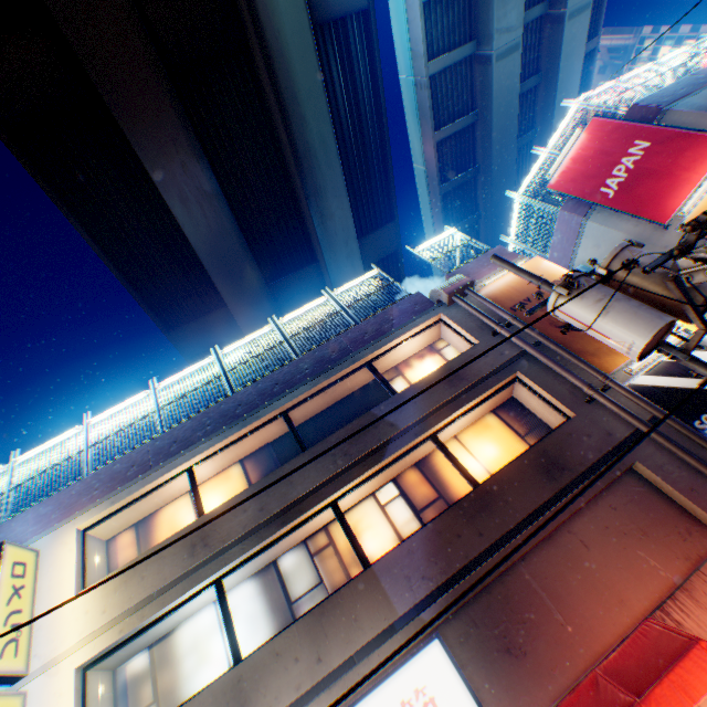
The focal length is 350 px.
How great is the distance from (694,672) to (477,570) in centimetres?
284

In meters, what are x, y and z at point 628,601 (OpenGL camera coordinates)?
(4.64, -4.19, -5.97)

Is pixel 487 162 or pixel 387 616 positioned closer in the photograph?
pixel 387 616

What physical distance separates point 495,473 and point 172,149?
18032 mm

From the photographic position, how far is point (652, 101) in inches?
468

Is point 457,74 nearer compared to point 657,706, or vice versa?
point 657,706

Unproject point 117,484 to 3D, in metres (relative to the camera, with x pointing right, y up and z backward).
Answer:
(-6.18, -3.43, -9.26)

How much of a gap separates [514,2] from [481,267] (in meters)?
16.9

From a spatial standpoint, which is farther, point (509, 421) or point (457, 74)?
point (457, 74)

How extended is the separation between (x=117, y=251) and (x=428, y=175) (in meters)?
19.9

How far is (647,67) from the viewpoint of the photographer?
47.0 ft

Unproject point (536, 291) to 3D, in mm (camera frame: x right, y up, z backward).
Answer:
(5475, 1869, -10586)

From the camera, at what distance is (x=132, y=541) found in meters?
9.20

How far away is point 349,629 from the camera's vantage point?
20.5 feet

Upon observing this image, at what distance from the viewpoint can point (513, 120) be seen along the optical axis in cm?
2267

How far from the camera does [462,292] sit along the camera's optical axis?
11078 mm

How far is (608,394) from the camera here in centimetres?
817

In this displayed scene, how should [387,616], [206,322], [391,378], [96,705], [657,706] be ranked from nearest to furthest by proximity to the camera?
[657,706]
[387,616]
[96,705]
[391,378]
[206,322]

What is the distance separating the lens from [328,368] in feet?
34.3

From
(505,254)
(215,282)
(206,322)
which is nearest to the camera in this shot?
(505,254)

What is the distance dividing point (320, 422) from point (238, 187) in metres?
15.3

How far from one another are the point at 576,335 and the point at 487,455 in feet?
12.9

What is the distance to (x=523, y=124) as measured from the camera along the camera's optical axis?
25.1 m
